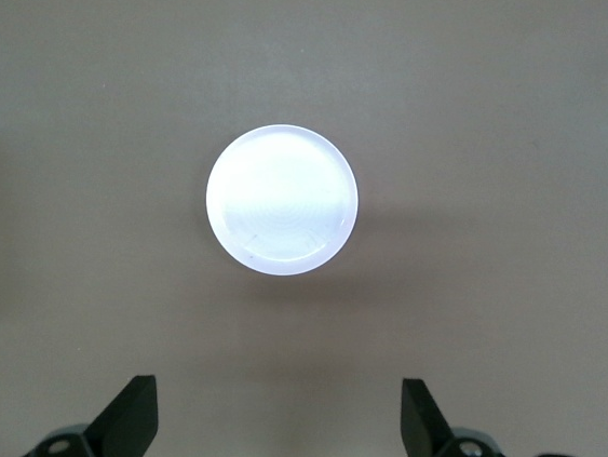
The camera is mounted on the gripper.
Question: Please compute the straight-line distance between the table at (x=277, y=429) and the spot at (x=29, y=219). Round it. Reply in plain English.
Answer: The vector from the table at (x=277, y=429) to the spot at (x=29, y=219) has a length of 17 in.

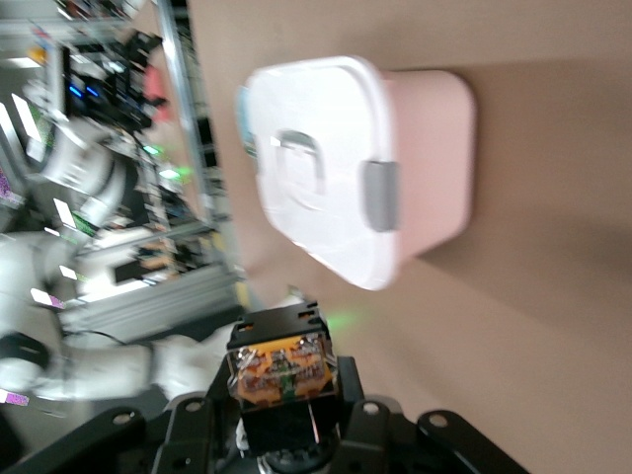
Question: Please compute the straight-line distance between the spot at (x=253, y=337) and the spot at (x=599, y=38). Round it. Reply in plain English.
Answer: The vector from the spot at (x=253, y=337) to the spot at (x=599, y=38) has a length of 13 in.

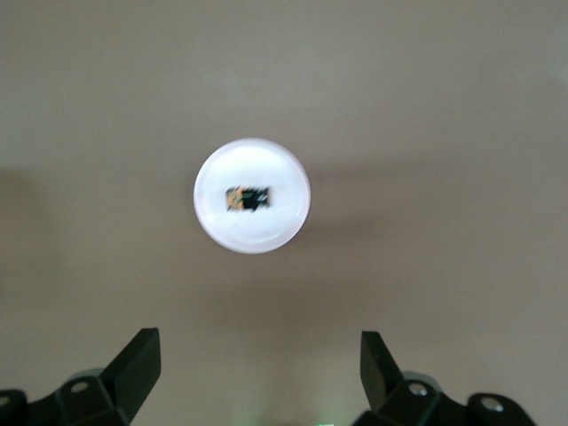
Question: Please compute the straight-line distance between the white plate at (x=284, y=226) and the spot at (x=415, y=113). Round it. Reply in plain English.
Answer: The vector from the white plate at (x=284, y=226) to the spot at (x=415, y=113) has a length of 11 in.

